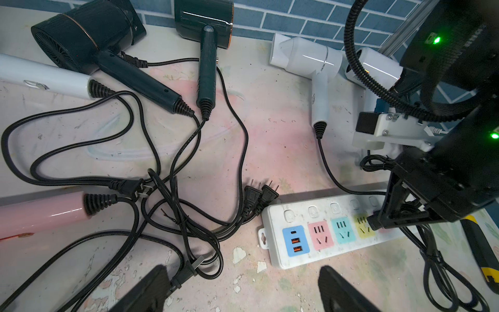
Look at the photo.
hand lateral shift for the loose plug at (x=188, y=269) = Left 6.3 centimetres
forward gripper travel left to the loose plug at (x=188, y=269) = 6.6 centimetres
